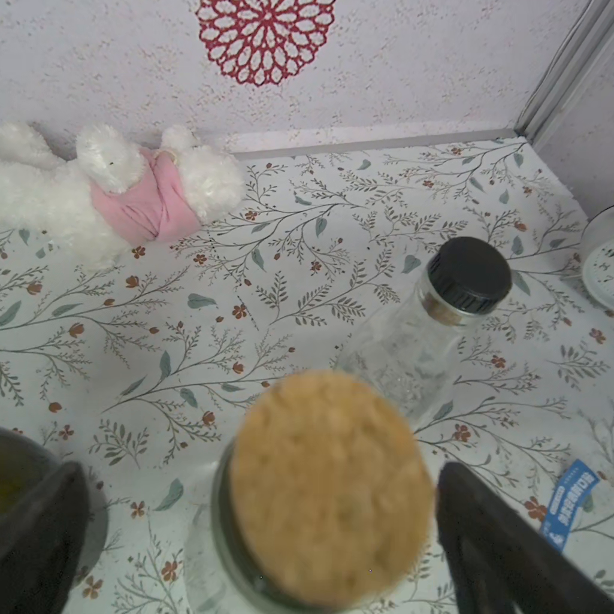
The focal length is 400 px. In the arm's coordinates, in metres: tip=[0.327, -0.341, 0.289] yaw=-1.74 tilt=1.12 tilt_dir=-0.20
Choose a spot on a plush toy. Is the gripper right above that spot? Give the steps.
Plush toy: at (112, 200)
Spot straight below the gripper: (242, 551)
Error right in the picture ~ -0.135 m
Error up in the picture ~ 0.255 m
Picture right, in the arm's axes = (cos(yaw), sin(yaw)) = (cos(-1.74), sin(-1.74)) = (-0.168, -0.986)
Picture up, in the arm's axes = (-sin(yaw), cos(yaw)) = (0.986, -0.168)
Move = error right * picture right + error up * picture up = -0.135 * (-0.168, -0.986) + 0.255 * (0.986, -0.168) = (0.274, 0.090) m
New position = tip + move = (0.327, -0.341) + (0.274, 0.090) = (0.601, -0.251) m
Distance to move = sqrt(0.274**2 + 0.090**2) = 0.288 m
Lined up (within 0.02 m)? 0.288 >= 0.02, so no
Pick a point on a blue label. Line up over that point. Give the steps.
Blue label: at (579, 479)
Spot straight below the gripper: (242, 551)
Error right in the picture ~ 0.300 m
Error up in the picture ~ 0.048 m
Picture right, in the arm's axes = (cos(yaw), sin(yaw)) = (cos(-1.74), sin(-1.74)) = (-0.168, -0.986)
Picture up, in the arm's axes = (-sin(yaw), cos(yaw)) = (0.986, -0.168)
Move = error right * picture right + error up * picture up = 0.300 * (-0.168, -0.986) + 0.048 * (0.986, -0.168) = (-0.003, -0.304) m
New position = tip + move = (0.327, -0.341) + (-0.003, -0.304) = (0.324, -0.645) m
Distance to move = sqrt((-0.003)**2 + (-0.304)**2) = 0.304 m
Lined up to begin with (within 0.02 m)? 0.304 >= 0.02, so no
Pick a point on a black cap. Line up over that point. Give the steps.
Black cap: at (468, 269)
Spot straight below the gripper: (242, 551)
Error right in the picture ~ 0.083 m
Error up in the picture ~ 0.075 m
Picture right, in the arm's axes = (cos(yaw), sin(yaw)) = (cos(-1.74), sin(-1.74)) = (-0.168, -0.986)
Picture up, in the arm's axes = (-sin(yaw), cos(yaw)) = (0.986, -0.168)
Move = error right * picture right + error up * picture up = 0.083 * (-0.168, -0.986) + 0.075 * (0.986, -0.168) = (0.060, -0.094) m
New position = tip + move = (0.327, -0.341) + (0.060, -0.094) = (0.387, -0.435) m
Distance to move = sqrt(0.060**2 + (-0.094)**2) = 0.112 m
Lined up to begin with (within 0.02 m)? 0.112 >= 0.02, so no
